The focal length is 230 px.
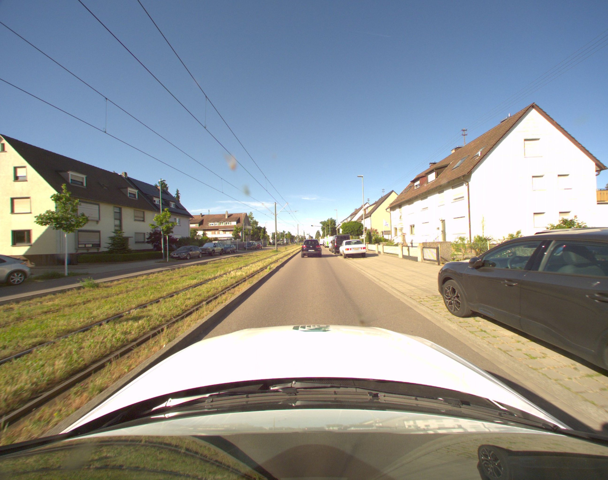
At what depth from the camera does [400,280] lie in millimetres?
7721

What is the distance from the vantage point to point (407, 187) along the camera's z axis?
34.5 metres

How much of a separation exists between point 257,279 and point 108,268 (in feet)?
48.2

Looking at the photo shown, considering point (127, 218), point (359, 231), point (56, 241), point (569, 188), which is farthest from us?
point (359, 231)

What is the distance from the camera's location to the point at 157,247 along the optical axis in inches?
1143

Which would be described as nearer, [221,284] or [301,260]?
[221,284]

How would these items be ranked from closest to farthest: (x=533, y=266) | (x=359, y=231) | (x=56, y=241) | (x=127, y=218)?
(x=533, y=266)
(x=56, y=241)
(x=127, y=218)
(x=359, y=231)

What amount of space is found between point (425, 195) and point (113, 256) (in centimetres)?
3057

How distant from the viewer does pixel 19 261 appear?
33.7ft

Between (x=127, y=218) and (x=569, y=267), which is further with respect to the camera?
(x=127, y=218)

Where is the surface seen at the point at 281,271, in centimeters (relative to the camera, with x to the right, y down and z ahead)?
(-133, 159, 1129)

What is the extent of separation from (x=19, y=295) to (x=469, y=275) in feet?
41.7

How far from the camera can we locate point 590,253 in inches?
89.4

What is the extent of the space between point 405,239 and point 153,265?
27546mm

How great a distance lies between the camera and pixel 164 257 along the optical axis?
25.8 m

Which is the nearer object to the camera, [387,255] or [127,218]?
[387,255]

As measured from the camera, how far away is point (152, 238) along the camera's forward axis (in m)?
29.8

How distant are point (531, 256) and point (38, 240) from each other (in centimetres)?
3221

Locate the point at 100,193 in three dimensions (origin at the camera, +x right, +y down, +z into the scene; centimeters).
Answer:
(-2292, -485, 2504)

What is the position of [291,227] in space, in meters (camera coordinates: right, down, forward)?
(-5.97, -3.70, 79.52)

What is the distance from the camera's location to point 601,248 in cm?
226

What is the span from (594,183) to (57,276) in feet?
115

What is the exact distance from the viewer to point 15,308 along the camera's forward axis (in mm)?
5720
